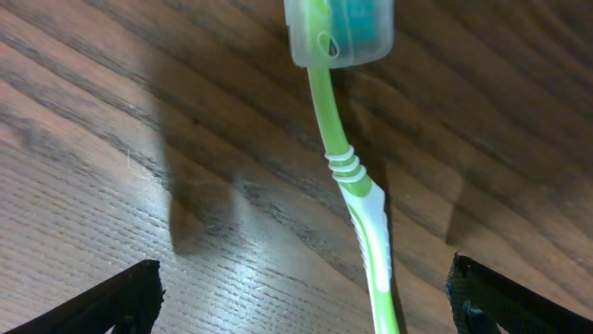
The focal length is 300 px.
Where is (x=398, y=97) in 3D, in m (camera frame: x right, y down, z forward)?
(0.029, -0.020, 0.087)

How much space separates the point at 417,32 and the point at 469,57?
0.017 meters

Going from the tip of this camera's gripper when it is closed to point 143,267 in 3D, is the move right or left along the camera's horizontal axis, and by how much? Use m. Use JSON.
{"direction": "left", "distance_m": 0.044}

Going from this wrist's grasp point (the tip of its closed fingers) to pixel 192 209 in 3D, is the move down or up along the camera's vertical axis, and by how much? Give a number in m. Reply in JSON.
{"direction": "up", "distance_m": 0.020}

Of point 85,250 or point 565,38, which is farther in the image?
point 85,250

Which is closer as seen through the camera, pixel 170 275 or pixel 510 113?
pixel 510 113

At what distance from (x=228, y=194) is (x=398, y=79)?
63 millimetres

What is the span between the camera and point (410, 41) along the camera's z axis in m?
0.081

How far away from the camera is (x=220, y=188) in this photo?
9.8 centimetres

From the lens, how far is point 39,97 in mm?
87

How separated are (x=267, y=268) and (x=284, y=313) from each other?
2.2 centimetres

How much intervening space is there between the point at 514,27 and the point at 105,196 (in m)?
0.132

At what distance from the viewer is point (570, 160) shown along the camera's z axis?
94 millimetres

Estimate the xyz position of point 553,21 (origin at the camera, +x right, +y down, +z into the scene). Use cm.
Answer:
(6.8, -3.9, 8.0)

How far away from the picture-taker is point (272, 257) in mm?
108

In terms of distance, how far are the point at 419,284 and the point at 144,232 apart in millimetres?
102

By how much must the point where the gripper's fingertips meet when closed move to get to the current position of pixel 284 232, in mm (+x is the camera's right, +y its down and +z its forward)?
(-4, -12, 9)

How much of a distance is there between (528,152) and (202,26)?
0.341 feet

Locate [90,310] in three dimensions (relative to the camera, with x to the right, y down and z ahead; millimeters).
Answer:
(-45, 31, 65)

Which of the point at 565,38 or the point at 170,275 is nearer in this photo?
the point at 565,38

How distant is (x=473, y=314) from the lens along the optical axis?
8.2 cm

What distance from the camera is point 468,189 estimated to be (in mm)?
98

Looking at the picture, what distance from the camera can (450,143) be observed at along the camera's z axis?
92 millimetres

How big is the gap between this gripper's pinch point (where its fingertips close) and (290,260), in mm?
13

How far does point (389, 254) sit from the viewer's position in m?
0.104
